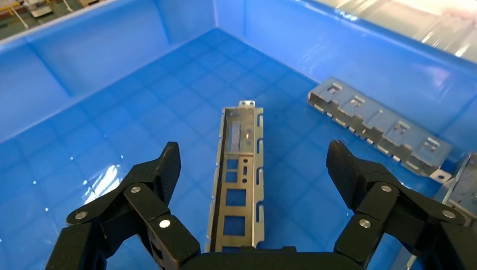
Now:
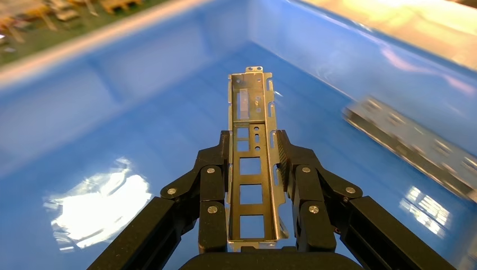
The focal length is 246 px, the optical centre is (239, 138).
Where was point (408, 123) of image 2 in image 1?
[369, 103]
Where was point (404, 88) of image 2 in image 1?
[364, 66]
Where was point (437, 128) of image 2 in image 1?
[398, 107]
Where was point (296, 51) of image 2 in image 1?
[259, 35]
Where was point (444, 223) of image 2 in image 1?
hidden
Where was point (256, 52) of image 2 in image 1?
[220, 38]
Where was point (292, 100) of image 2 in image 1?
[255, 86]
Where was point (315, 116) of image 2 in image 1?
[277, 101]
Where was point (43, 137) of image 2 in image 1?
out of view
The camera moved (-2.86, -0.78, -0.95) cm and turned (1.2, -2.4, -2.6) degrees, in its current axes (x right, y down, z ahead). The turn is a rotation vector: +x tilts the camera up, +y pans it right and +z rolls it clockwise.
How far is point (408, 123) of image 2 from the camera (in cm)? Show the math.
Same point in image 1: (369, 103)
Lens distortion: small
Corrected for the turn = (369, 103) rotated by (-1.2, 2.4, 2.6) degrees = (384, 114)
Parallax in x = 384 - 408 = -24 px
Pixels from centre = 384 - 239 = 145 px
Depth = (focal length * move right - pixels from centre * move ahead) / parallax = (246 * (-2.86) - 145 * (-0.95)) / (-24) = (-703.56 - (-137.75)) / (-24) = -565.81 / (-24) = 23.6 cm
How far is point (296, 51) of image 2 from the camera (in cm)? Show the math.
Same point in image 1: (259, 35)
Lens distortion: small
Corrected for the turn = (259, 35) rotated by (-1.2, 2.4, 2.6) degrees = (274, 42)
Parallax in x = 274 - 296 = -22 px
Pixels from centre = 274 - 239 = 35 px
Depth = (focal length * move right - pixels from centre * move ahead) / parallax = (246 * (-2.86) - 35 * (-0.95)) / (-22) = (-703.56 - (-33.25)) / (-22) = -670.31 / (-22) = 30.5 cm
